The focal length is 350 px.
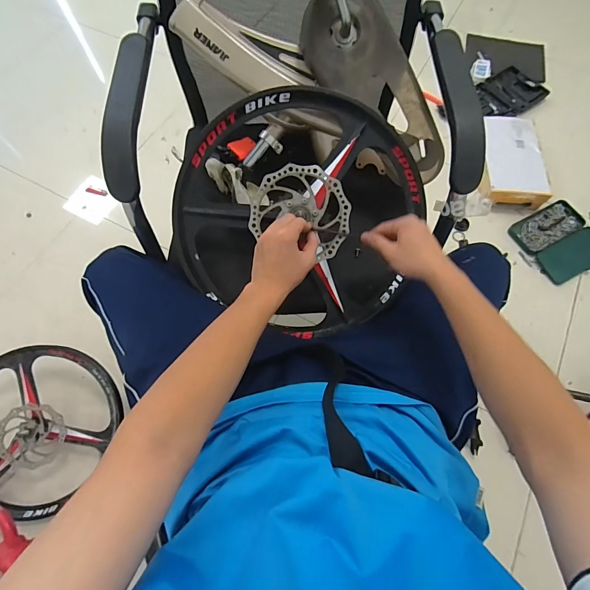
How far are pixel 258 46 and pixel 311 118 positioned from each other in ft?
0.482

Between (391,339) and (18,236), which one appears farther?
(18,236)

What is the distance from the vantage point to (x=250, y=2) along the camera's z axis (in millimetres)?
671

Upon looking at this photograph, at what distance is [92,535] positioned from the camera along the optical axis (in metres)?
0.215

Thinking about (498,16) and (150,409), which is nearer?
(150,409)

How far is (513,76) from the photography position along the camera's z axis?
1420 millimetres

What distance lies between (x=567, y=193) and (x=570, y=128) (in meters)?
0.317

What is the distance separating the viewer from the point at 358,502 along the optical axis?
0.293 metres

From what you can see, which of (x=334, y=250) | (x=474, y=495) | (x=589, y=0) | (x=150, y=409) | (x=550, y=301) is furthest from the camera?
(x=589, y=0)

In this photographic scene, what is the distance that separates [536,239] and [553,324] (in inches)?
11.31

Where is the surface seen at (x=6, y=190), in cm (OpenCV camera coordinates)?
(-103.2, -37.6, 123.6)

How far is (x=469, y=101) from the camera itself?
496 mm

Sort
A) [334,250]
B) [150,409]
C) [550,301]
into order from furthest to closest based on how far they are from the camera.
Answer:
[550,301]
[334,250]
[150,409]

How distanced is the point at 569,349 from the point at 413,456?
0.956 metres

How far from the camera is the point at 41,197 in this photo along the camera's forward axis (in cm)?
121.4

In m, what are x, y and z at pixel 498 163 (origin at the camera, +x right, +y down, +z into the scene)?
(0.714, -0.464, 1.215)

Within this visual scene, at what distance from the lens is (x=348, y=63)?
1.900ft

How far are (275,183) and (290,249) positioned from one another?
5.16 inches

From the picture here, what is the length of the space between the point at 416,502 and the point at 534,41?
6.611 ft

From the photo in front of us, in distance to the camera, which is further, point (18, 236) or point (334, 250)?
point (18, 236)

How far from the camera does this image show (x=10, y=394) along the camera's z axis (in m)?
0.974

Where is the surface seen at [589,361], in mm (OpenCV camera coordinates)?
(894, 201, 1050)

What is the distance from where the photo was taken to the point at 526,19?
1.593 m
